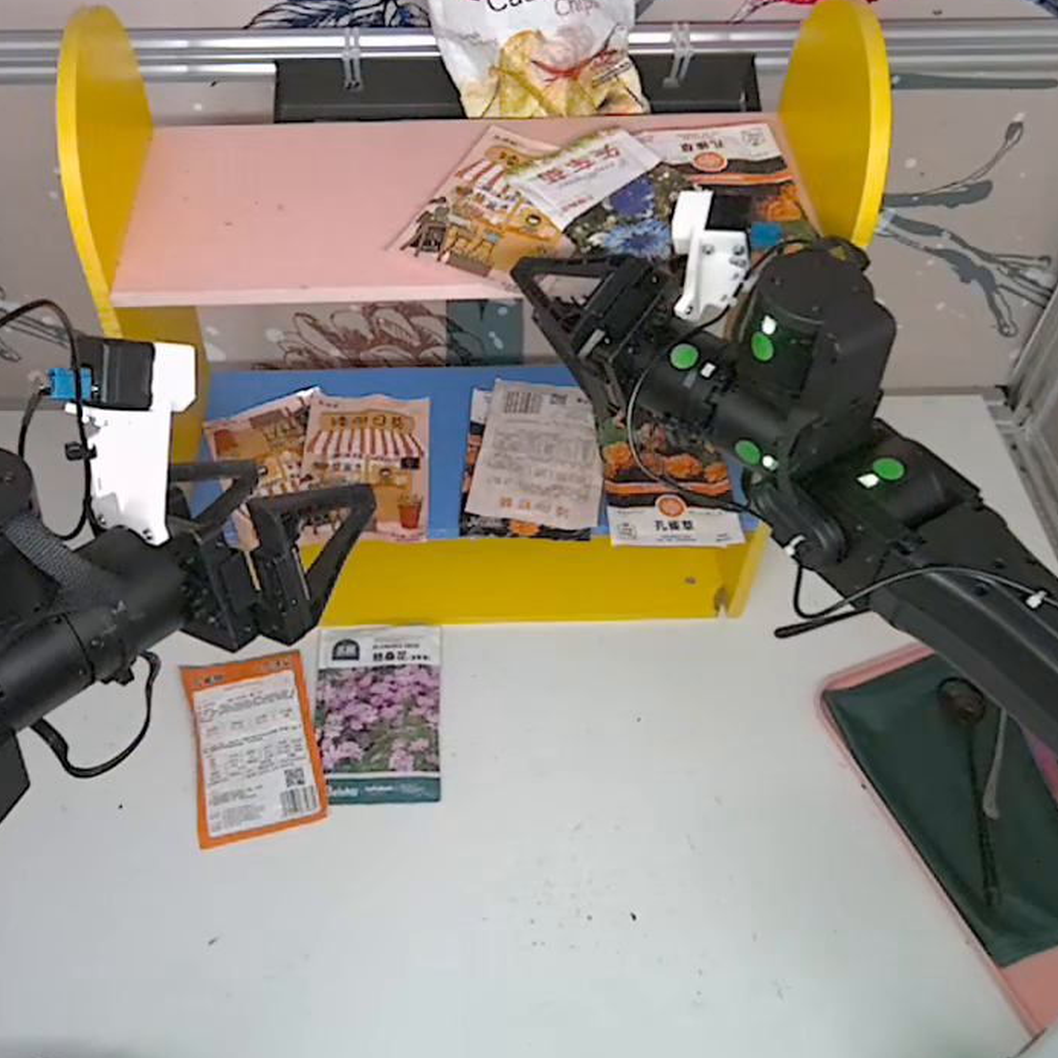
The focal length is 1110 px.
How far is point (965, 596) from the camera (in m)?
0.52
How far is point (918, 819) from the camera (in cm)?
91.2
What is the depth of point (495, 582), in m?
0.94
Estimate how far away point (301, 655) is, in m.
1.03
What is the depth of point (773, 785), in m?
0.94
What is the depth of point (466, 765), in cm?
95.3
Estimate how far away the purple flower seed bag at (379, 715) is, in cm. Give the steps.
Actual size: about 10.8 cm
Edge pixels: (318, 715), (440, 715)
Size in the image = 440 - 318 = 122 px
Distance = focal length * actual size / size in the image = 1110 * 10.8 / 122 = 98.3 cm
